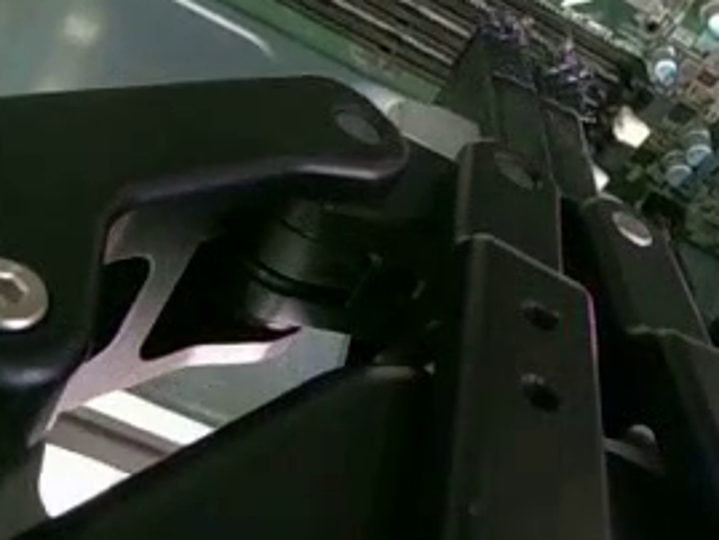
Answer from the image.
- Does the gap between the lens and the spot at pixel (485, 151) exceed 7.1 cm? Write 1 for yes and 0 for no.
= 1
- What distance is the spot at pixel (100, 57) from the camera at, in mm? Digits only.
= 261
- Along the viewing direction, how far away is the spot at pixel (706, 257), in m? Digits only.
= 0.342
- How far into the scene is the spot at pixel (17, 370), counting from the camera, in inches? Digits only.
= 2.8
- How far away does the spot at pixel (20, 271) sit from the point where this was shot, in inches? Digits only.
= 3.0
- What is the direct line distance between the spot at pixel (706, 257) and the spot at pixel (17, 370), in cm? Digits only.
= 30.4
